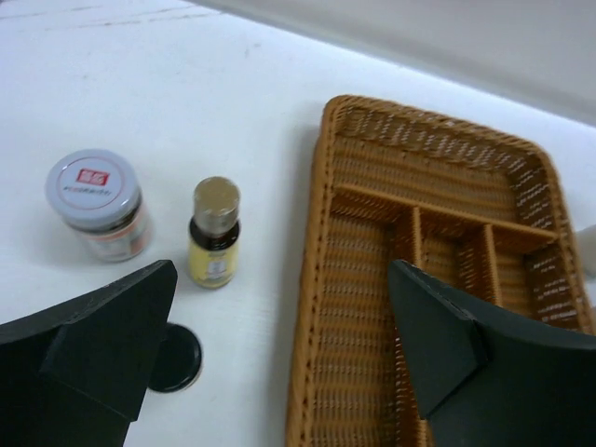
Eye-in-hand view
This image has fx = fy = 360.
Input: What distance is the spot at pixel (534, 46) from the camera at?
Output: 510 millimetres
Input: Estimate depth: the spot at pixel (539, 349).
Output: 58 millimetres
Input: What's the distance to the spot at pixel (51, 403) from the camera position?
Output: 75 millimetres
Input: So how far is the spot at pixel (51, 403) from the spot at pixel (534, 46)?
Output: 657 millimetres
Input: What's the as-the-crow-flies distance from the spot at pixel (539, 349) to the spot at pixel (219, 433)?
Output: 306 millimetres
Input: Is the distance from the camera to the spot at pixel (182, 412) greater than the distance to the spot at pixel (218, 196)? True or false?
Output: true
